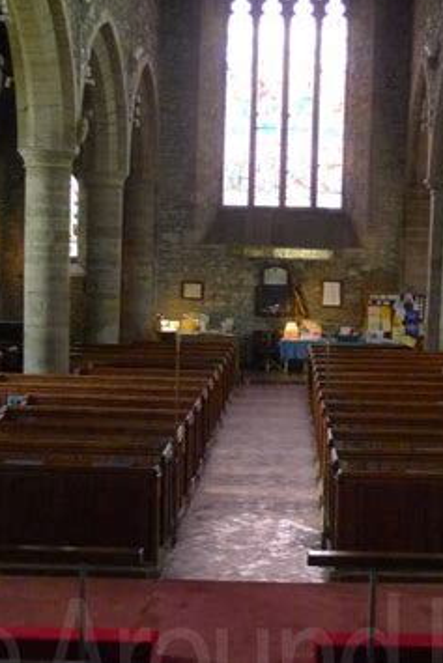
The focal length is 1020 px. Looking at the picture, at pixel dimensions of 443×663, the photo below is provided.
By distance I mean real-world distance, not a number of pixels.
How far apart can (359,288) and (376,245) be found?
101cm

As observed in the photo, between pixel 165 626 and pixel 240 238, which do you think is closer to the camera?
pixel 165 626

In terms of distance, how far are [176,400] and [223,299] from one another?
43.0ft

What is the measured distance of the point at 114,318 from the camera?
18.1 metres

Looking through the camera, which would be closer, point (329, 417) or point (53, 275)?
point (329, 417)

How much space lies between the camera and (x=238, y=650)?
5.30 m

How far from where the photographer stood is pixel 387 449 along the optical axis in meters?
8.12

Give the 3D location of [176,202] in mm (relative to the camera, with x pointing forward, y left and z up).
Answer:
(22729, 980, 2848)

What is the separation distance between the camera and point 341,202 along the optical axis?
22.9 metres

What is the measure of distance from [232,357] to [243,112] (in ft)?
24.7

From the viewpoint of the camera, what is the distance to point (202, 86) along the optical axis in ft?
74.0

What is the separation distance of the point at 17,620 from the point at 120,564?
65cm

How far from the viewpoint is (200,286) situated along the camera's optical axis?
22689mm

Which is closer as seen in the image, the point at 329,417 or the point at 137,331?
the point at 329,417

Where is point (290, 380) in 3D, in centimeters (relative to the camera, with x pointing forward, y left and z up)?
(2037, -138, -97)

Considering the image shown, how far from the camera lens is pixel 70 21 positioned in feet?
45.0

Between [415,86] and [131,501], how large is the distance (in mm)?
16082

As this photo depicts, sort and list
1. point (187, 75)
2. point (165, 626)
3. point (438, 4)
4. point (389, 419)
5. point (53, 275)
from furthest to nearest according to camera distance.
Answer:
point (187, 75)
point (438, 4)
point (53, 275)
point (389, 419)
point (165, 626)

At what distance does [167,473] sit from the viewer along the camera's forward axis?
7.60 m

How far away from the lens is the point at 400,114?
2209 centimetres

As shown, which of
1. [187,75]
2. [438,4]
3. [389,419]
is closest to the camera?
[389,419]

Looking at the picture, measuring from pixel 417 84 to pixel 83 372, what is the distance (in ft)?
35.5

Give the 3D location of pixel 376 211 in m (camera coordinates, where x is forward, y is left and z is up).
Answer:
(22.29, -3.40, 2.62)
